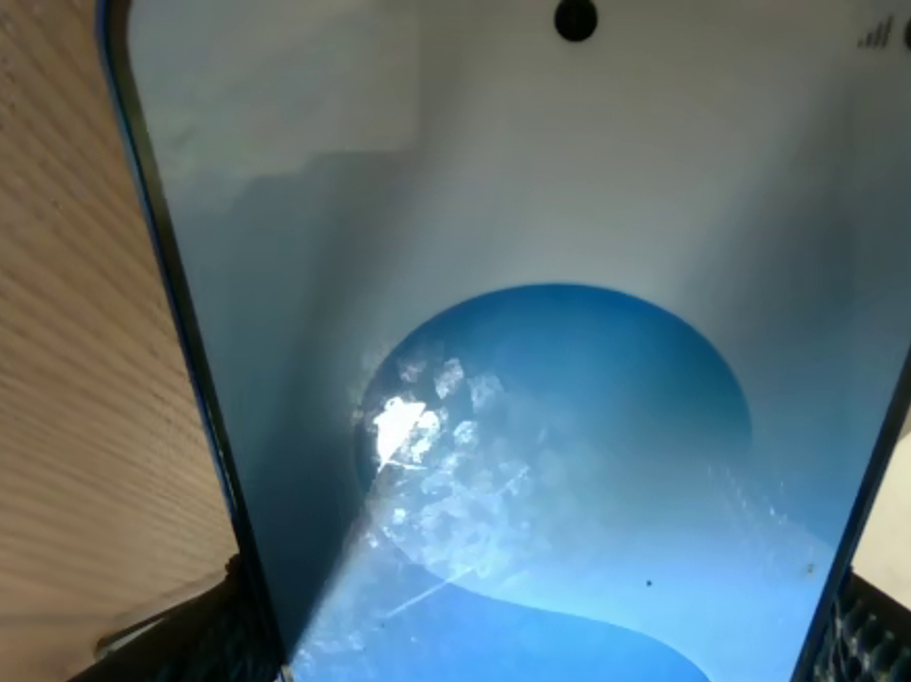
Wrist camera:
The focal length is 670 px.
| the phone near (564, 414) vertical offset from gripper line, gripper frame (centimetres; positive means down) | -3.5 |
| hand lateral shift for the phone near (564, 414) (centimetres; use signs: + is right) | +0.3 |
